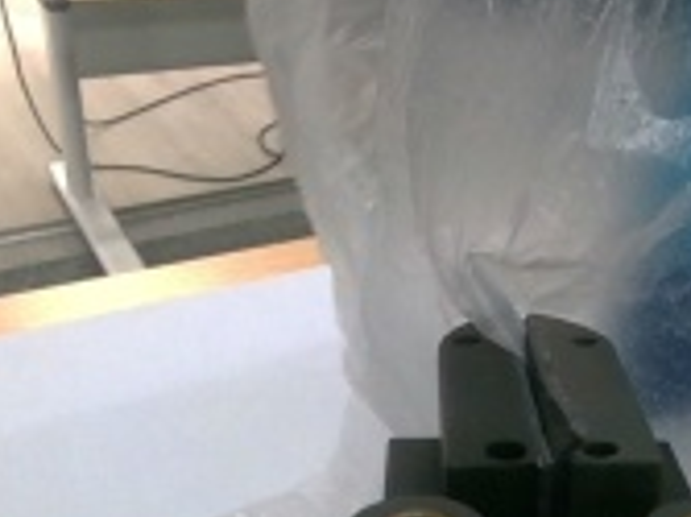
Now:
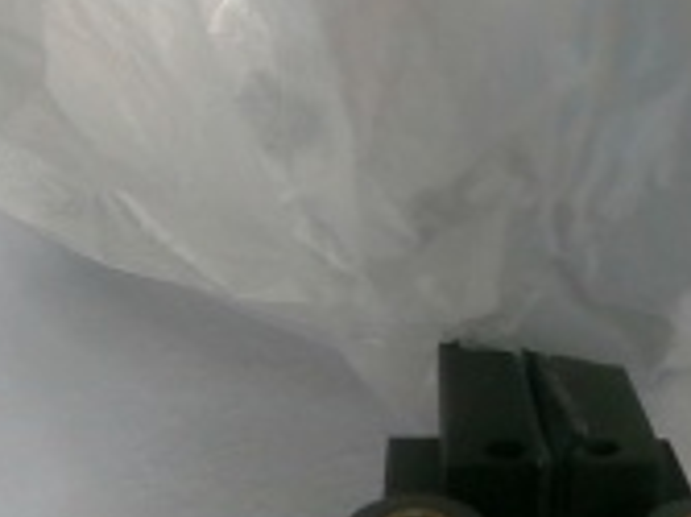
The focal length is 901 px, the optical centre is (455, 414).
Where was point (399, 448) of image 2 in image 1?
on the gripper
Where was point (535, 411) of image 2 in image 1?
on the gripper
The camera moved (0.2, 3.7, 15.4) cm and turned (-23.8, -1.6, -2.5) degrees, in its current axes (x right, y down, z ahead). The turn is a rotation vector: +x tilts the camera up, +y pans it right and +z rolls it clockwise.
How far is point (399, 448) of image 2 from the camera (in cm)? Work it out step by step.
In image 1: it moves with the camera, so can't triangulate
Depth by eye ~ 9.7 cm
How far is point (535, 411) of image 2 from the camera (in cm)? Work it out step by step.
In image 1: it moves with the camera, so can't triangulate
Depth by eye ~ 9.8 cm
